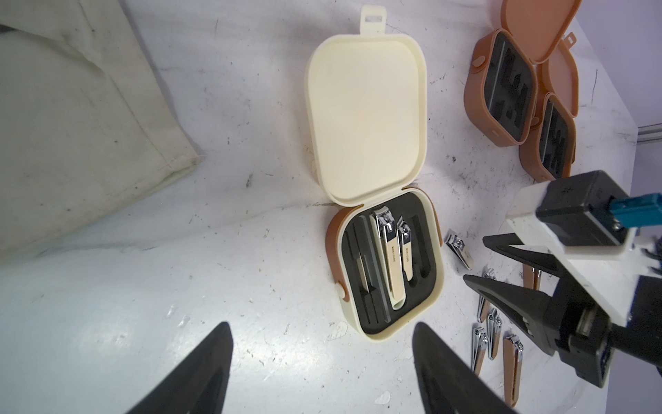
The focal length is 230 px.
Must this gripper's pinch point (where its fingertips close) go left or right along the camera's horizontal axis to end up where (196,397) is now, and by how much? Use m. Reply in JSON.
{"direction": "left", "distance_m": 0.035}

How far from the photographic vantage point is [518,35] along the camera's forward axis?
28.9 cm

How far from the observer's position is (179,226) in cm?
14.5

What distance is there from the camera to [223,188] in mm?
156

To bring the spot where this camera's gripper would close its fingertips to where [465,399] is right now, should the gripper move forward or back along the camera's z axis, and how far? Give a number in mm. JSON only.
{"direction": "back", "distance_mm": 33}

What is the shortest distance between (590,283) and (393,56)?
0.658 feet

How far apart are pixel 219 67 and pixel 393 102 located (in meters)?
0.129

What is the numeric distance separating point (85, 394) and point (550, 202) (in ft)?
0.934

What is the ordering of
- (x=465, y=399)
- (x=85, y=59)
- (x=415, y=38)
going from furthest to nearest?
(x=415, y=38) > (x=85, y=59) > (x=465, y=399)

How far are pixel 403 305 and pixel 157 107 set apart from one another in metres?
0.230

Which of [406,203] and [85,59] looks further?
[406,203]

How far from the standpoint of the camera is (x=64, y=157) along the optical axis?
118 mm

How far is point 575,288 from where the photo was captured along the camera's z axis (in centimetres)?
17.4

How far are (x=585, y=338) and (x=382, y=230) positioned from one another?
15.3 centimetres

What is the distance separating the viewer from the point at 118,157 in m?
0.127

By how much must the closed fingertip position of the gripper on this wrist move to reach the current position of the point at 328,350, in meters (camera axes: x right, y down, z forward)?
(0.002, 0.063, 0.097)

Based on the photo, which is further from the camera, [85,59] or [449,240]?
[449,240]

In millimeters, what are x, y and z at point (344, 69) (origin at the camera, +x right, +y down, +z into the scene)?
(12, -86, 159)

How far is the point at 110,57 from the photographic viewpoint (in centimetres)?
12.2

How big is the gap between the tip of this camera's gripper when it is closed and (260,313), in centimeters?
8.9

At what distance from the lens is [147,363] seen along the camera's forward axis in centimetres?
13.7

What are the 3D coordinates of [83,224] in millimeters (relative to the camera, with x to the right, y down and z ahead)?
(-128, 10, 122)

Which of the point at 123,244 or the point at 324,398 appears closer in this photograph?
the point at 123,244

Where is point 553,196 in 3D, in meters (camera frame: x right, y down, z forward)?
(0.141, -0.004, 0.144)

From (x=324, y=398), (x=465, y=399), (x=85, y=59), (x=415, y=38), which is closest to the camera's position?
(x=465, y=399)

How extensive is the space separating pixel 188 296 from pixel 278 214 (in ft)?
0.245

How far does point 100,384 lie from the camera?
12.8 centimetres
